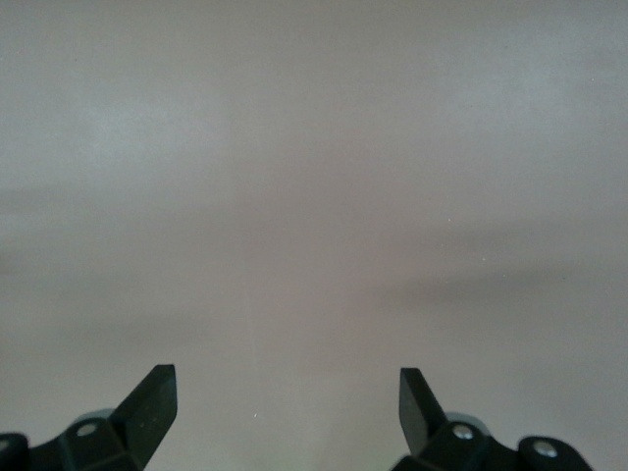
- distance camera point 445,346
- 57.8 cm
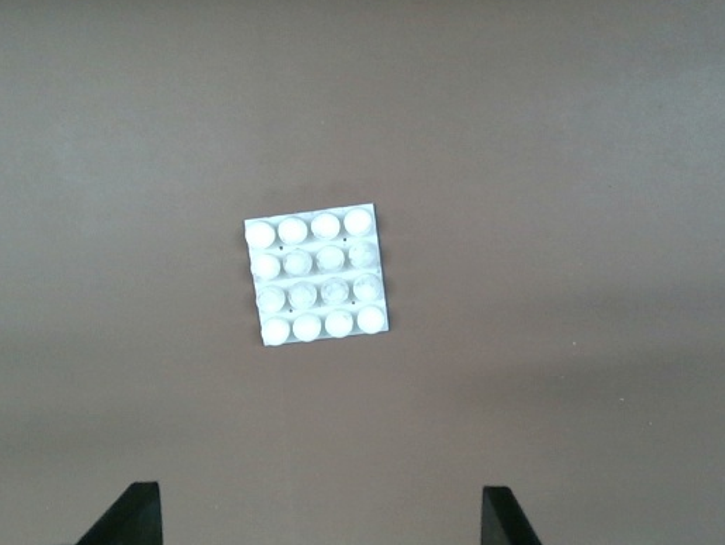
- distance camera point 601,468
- 56.0 cm
